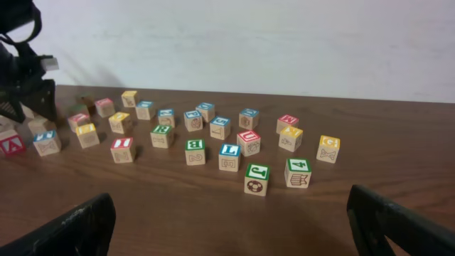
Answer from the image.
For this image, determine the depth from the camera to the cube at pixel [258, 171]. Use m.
0.316
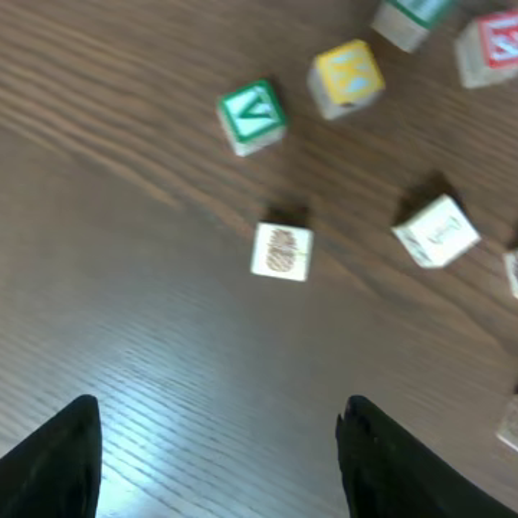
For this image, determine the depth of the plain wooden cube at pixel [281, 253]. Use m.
0.268
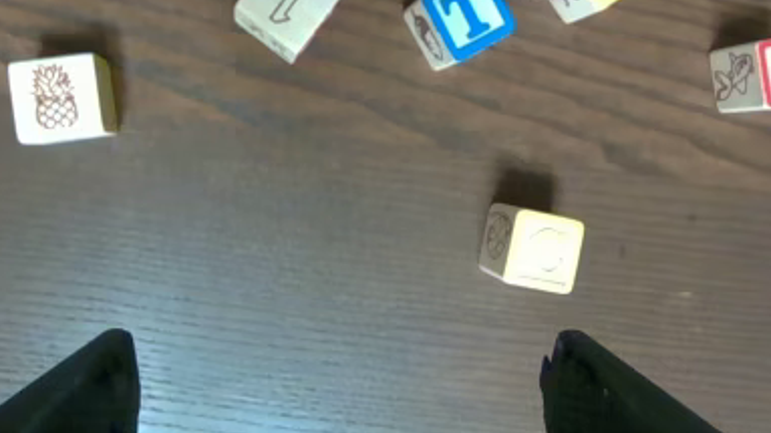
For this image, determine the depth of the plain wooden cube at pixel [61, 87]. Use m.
0.237
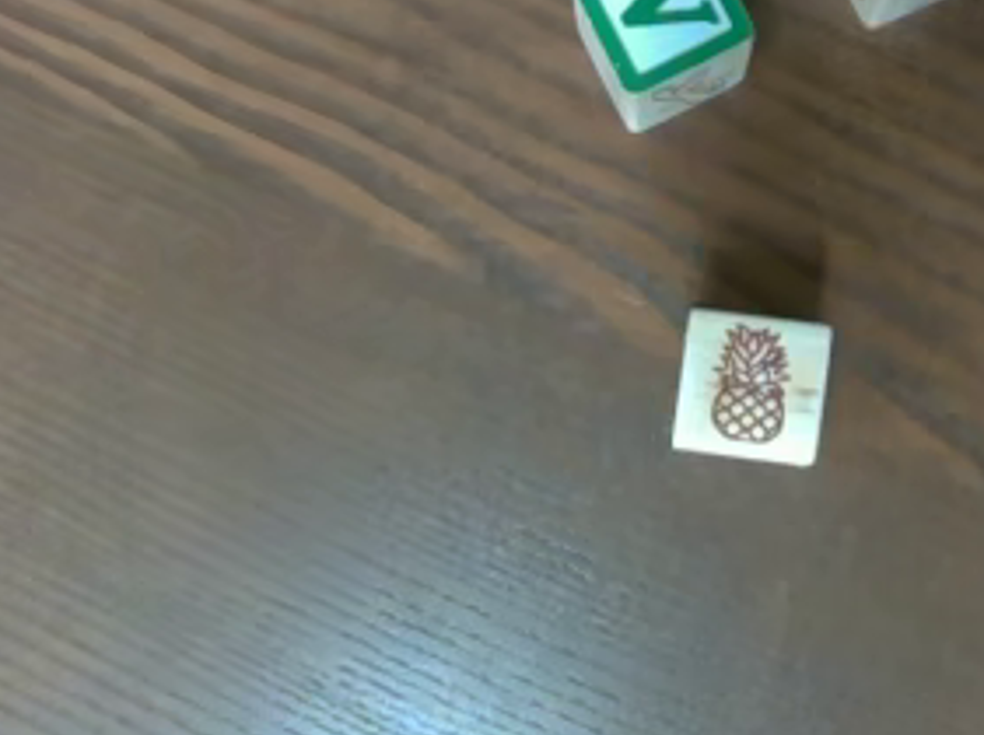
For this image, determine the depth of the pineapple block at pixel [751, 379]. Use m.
0.237
